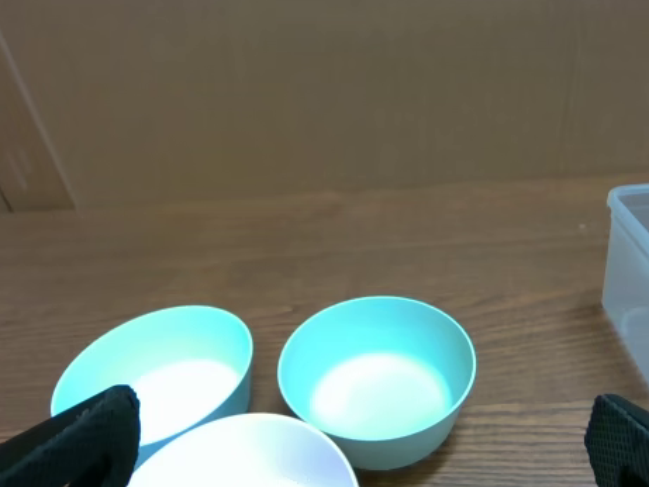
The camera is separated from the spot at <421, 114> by 55.7 cm.
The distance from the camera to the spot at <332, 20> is 51.3 cm.
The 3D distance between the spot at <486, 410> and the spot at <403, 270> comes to 17.3 cm.
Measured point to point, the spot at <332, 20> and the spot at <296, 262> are 27.4 cm apart.
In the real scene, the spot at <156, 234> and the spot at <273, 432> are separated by 38.9 cm, point to point.
